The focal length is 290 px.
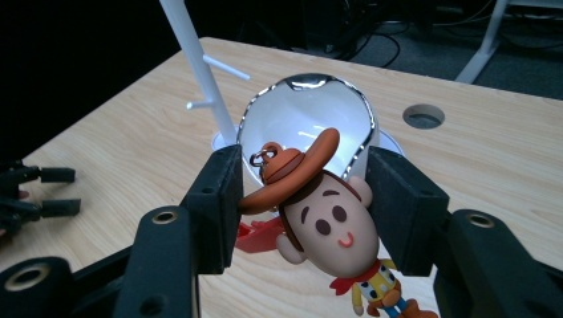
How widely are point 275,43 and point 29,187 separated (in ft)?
4.38

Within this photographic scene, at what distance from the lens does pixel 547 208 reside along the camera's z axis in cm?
26.3

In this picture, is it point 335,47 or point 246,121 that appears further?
point 335,47

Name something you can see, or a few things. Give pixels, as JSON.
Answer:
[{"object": "cowboy keychain", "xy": [325, 219]}]

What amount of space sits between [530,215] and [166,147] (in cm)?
44.5

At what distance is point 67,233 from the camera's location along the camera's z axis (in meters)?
0.37

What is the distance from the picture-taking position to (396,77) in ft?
1.42

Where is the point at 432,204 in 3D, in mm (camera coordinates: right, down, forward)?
(36, 11, 68)

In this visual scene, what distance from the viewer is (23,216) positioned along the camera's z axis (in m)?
0.33

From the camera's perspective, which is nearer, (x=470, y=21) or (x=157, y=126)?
(x=157, y=126)

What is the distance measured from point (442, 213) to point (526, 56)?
1.78 meters

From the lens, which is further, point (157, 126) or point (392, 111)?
point (157, 126)

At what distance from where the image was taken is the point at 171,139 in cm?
44.9

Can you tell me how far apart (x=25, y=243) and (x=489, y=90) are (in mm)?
636

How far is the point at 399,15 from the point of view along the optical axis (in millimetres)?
1758

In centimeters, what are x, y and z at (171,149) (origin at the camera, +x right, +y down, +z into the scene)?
(-16.4, -1.5, 43.5)

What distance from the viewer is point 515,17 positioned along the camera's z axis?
1.56 meters

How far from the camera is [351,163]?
0.777 ft
